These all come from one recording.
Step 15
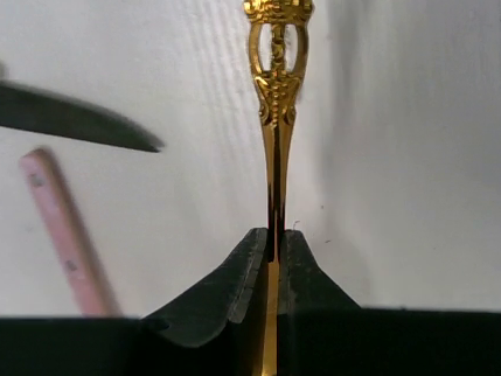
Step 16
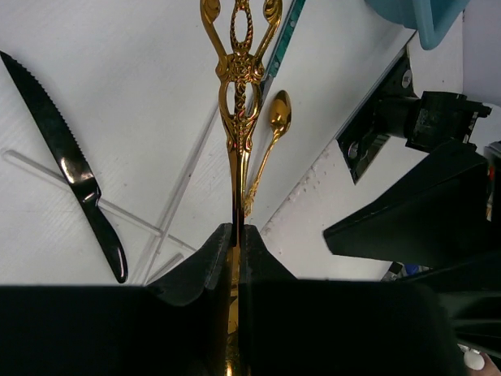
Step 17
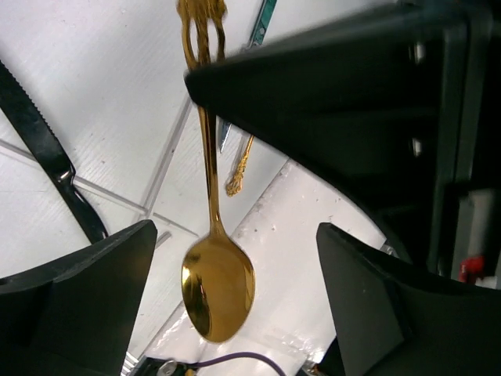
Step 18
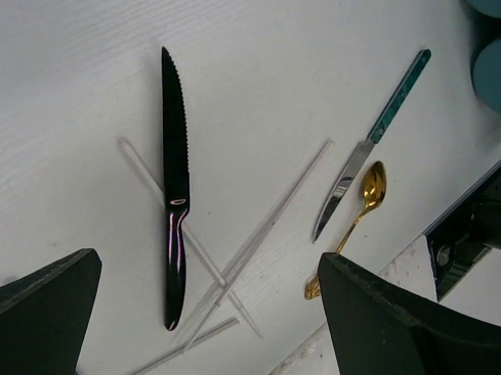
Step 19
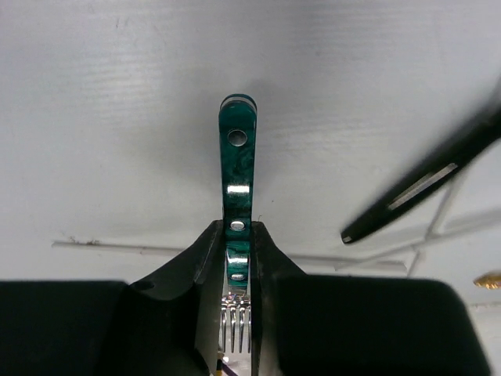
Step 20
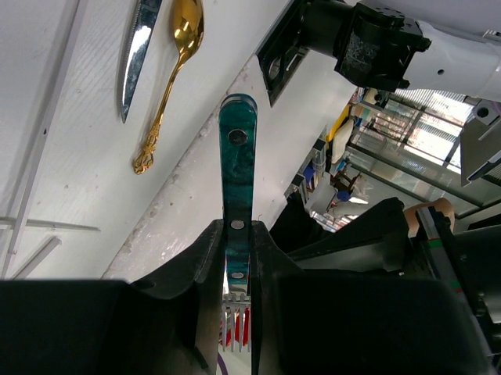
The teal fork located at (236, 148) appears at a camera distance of 10.6 centimeters.
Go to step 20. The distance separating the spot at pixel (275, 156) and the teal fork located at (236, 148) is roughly 49.7 centimeters.
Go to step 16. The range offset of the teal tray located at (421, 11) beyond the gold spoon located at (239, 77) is 22.8 centimeters.
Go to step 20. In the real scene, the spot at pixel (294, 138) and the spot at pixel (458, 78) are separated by 34.3 centimeters, point to point.
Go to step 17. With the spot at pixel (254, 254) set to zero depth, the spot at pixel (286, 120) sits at -35.5 centimeters.
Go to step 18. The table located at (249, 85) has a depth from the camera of 32.3 centimeters.
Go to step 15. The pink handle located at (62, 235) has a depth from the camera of 22.9 centimeters.
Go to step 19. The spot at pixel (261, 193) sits 15.8 centimeters from the camera.
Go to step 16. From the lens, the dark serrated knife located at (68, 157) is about 23.6 centimeters away.
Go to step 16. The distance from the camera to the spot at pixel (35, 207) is 24.4 centimeters.
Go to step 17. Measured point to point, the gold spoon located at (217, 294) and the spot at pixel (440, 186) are 11.6 centimeters apart.
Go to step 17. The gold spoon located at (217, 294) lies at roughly 16.2 centimeters from the camera.
